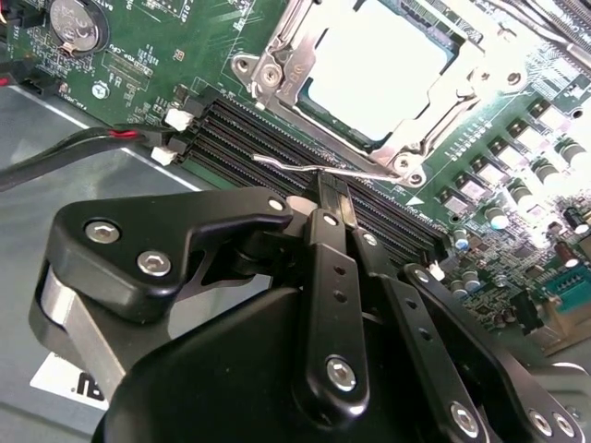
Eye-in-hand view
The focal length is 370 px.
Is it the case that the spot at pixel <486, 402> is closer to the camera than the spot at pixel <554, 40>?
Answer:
yes
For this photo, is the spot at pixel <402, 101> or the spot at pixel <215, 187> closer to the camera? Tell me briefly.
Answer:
The spot at pixel <402, 101>, it seems.
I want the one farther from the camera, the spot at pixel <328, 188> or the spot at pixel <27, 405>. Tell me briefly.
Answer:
The spot at pixel <328, 188> is the more distant one.
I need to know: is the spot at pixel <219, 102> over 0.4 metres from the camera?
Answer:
no
